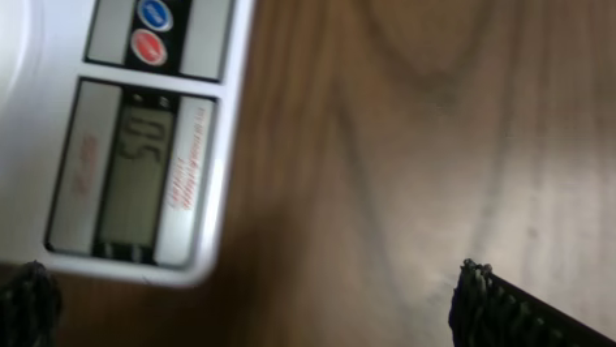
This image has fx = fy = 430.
The left/right displacement of the scale at (57, 167) relative to the tool tip is 76 millimetres left.
Looking down the gripper's axis, the fingertips are behind the scale at (57, 167) by 69 millimetres.
